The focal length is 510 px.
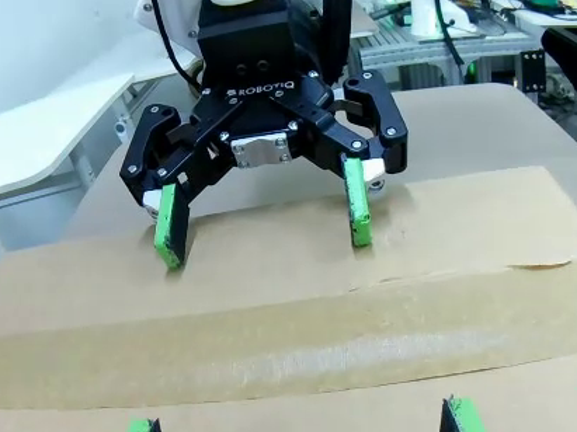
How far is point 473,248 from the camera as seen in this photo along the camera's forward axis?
220 mm

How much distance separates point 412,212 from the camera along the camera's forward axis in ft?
0.828

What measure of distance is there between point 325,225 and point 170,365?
10.7 centimetres

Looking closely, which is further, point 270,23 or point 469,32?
point 469,32

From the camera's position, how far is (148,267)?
0.253 meters

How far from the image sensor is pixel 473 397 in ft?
0.478

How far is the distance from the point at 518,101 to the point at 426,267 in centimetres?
51.2

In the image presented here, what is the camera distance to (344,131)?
249mm

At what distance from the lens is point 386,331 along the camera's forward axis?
0.615 ft

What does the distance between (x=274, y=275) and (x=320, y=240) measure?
0.031m

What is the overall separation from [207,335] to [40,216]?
4.069 feet

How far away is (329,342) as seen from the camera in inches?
7.40

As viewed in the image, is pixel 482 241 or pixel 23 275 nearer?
pixel 482 241

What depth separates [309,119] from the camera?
0.254 m

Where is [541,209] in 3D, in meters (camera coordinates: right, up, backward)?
(0.128, 0.006, -0.237)

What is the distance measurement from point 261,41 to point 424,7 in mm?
1433

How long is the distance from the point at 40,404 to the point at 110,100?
3.037ft

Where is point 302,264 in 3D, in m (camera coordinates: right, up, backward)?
(0.006, -0.022, -0.232)

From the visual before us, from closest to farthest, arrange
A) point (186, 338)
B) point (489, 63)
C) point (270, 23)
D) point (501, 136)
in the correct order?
point (186, 338)
point (270, 23)
point (501, 136)
point (489, 63)

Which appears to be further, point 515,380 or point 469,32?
point 469,32

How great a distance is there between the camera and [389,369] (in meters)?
0.171

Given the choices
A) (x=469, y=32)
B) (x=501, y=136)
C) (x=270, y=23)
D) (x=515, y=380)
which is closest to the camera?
(x=515, y=380)

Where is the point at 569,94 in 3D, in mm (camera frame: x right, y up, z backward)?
(1537, 695, -2461)
